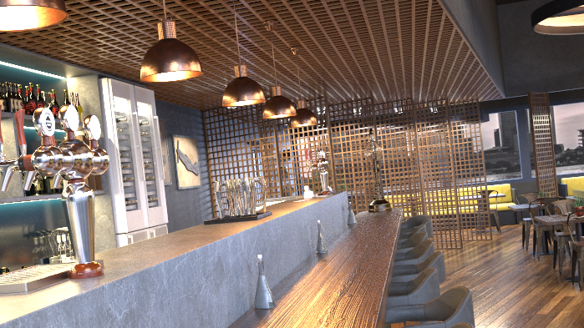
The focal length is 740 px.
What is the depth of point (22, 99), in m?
5.47
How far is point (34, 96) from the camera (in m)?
5.43
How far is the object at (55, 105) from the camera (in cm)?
591.0
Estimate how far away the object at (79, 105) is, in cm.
641.0
